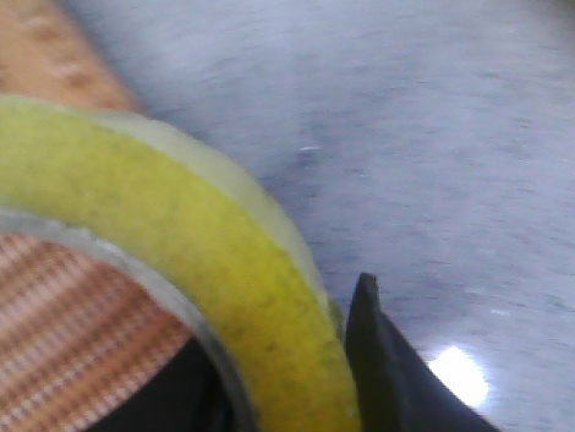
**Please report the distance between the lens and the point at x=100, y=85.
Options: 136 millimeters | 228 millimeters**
228 millimeters

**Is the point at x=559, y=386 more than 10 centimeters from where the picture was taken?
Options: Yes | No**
Yes

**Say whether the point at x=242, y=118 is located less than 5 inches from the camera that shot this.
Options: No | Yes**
No

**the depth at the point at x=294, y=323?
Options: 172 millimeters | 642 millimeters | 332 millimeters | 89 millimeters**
89 millimeters

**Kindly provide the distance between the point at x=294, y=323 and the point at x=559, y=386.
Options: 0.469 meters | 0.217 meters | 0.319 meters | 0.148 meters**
0.217 meters

